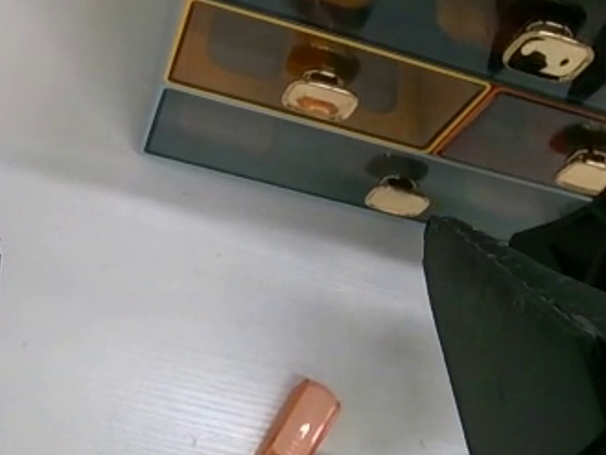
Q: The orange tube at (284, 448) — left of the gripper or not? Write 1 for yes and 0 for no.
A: 0
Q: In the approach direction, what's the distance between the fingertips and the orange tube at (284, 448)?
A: 4.0 centimeters.
